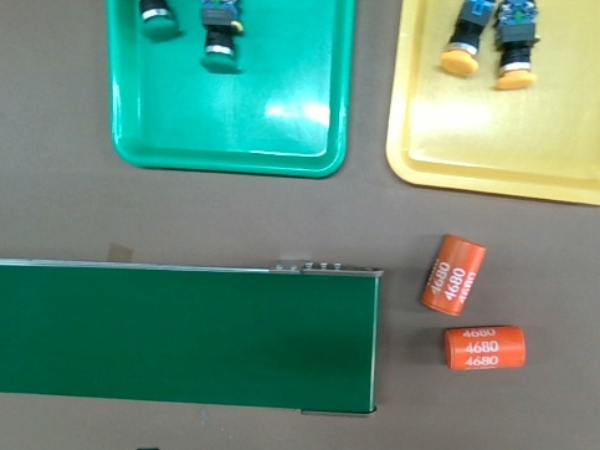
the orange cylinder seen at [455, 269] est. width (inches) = 1.8
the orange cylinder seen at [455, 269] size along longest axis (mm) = 82
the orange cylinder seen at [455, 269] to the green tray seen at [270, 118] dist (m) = 0.259
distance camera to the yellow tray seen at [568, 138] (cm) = 50.9
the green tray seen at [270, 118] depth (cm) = 52.3
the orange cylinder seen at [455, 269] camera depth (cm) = 51.8
